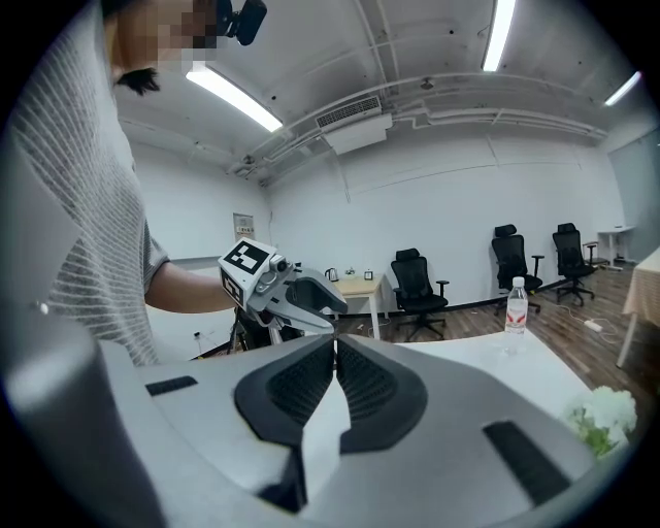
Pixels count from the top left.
Q: I need to know which is nearer the camera, the surface at (332, 294) or the surface at (204, 203).
A: the surface at (332, 294)
Q: Please determine how far apart the surface at (330, 143) and the surface at (352, 194) are. Answer in meters.
A: 0.89 m
Q: How far are the surface at (257, 235) and the surface at (332, 294) from each other in meters?
A: 3.14 m
Q: What's the z-distance of the surface at (372, 256) from the camera in meters?
A: 2.48 m
